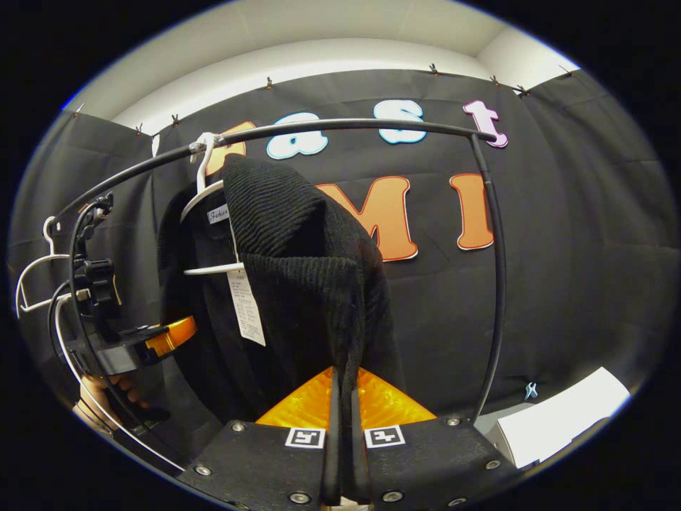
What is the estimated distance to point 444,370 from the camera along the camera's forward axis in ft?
2.730

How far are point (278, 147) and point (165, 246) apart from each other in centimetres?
75.1

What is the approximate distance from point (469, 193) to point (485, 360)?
86.2cm

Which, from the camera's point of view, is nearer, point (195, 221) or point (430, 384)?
point (195, 221)

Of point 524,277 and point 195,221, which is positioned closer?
point 195,221

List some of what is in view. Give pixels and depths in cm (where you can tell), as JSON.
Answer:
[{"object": "hanger", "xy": [202, 191]}, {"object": "rail", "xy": [344, 126], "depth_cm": 27.4}]

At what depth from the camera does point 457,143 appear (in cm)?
74.7

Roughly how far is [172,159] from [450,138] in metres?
0.958

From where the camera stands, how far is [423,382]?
33.63 inches

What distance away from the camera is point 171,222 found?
26.4cm

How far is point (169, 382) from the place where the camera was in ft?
2.282

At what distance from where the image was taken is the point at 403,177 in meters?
0.783

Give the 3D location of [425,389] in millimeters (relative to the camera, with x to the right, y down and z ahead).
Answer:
(413, 735, 860)

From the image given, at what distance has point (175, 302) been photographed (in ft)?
0.853

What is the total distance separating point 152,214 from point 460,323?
1588 millimetres

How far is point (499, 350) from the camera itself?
13.10 inches

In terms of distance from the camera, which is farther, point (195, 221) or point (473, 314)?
point (473, 314)

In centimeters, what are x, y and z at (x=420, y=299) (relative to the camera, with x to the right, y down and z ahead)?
(30.5, 18.8, 81.2)
